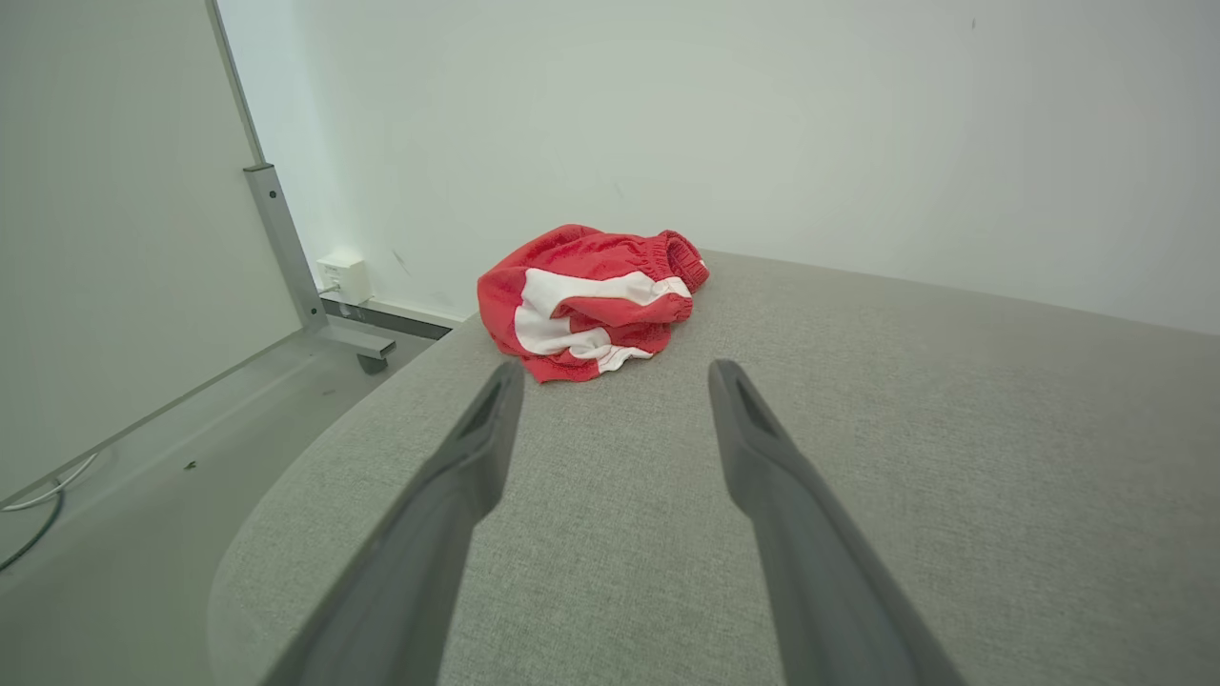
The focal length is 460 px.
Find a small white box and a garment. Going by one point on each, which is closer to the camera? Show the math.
Small white box: pixel (340, 268), depth: about 95.2 cm
Garment: pixel (586, 293), depth: about 29.6 cm
Depths: 29.6 < 95.2
Closer: garment
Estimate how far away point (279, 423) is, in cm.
80.0
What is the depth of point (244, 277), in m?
0.769
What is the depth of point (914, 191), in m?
0.571
